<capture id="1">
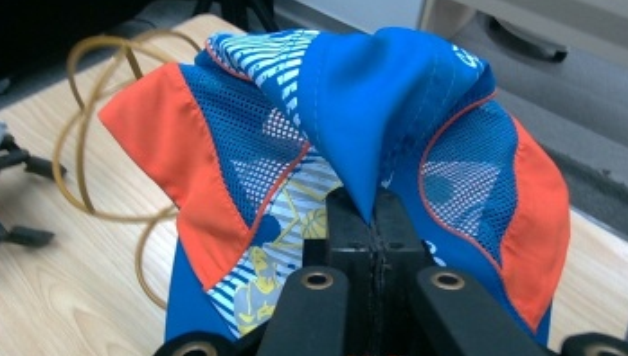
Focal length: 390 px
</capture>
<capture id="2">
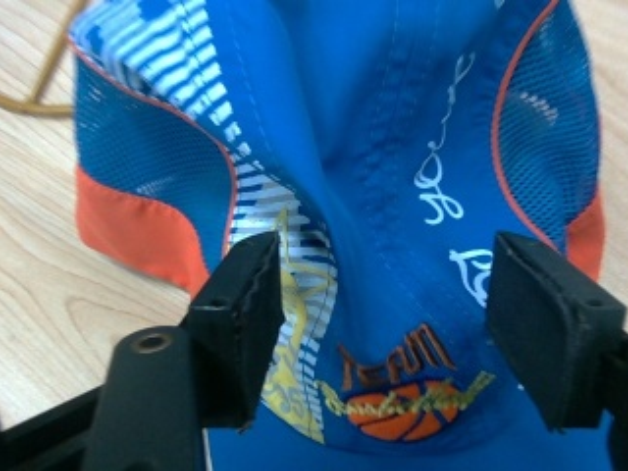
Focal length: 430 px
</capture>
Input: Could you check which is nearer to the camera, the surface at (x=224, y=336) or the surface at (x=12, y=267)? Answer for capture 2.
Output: surface at (x=224, y=336)
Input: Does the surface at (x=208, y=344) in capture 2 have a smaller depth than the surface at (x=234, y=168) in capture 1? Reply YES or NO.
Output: YES.
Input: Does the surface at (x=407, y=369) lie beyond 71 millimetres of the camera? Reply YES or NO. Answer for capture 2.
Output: YES.
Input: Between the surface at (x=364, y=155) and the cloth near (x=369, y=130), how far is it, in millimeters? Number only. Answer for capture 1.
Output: 8
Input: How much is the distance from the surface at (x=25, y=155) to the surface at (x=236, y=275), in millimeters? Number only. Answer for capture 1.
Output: 460
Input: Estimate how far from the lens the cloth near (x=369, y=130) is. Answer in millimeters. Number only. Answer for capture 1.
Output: 104
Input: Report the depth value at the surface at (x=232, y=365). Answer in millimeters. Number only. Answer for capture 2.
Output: 70
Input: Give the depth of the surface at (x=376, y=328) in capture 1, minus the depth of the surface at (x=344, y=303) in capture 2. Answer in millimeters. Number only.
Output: -20
